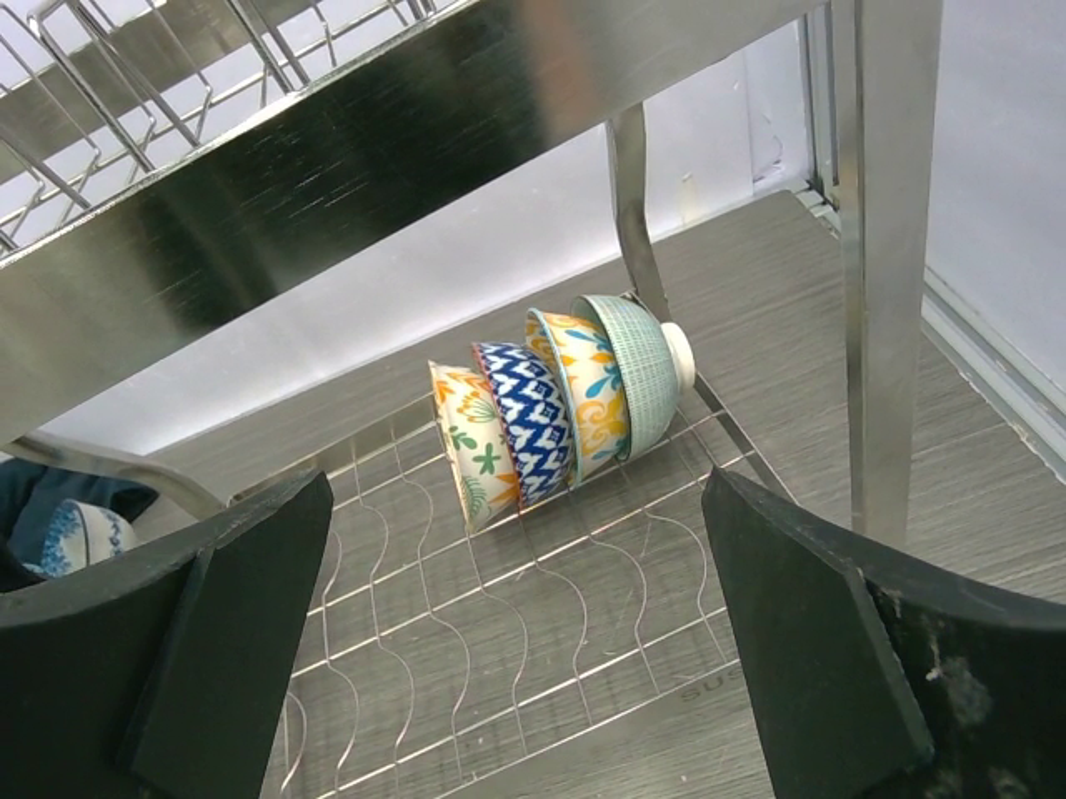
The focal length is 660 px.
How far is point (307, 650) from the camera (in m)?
0.492
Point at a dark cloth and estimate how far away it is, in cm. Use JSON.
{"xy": [35, 490], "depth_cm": 71.5}
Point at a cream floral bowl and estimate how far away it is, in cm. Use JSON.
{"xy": [483, 470], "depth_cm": 38.9}
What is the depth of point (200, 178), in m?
0.117
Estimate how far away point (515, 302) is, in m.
0.672
